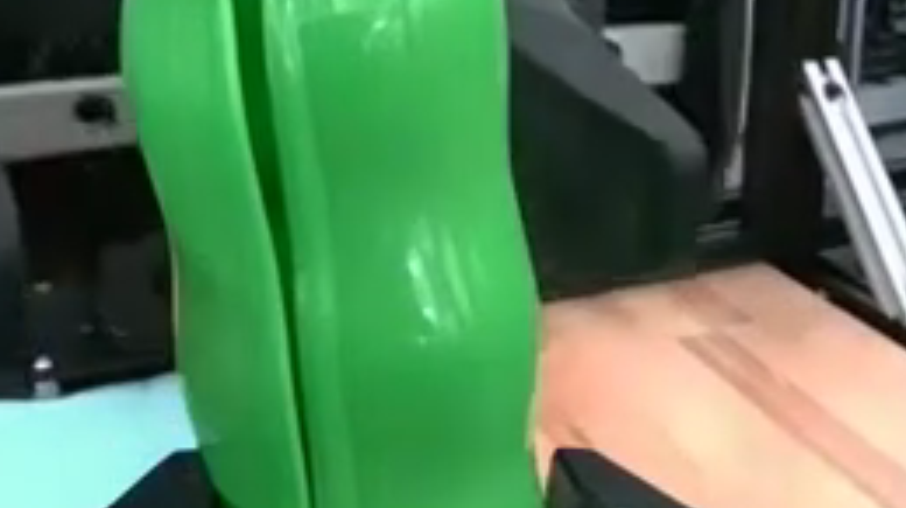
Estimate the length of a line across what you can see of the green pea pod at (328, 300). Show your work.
True size: about 2.7 cm
Endpoints: (179, 319), (530, 276)
Size in pixels = sqrt((530 - 179)^2 + (319 - 276)^2) = 354 px
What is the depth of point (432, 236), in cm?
8.2
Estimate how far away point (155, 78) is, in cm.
8.5
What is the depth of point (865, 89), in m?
3.20
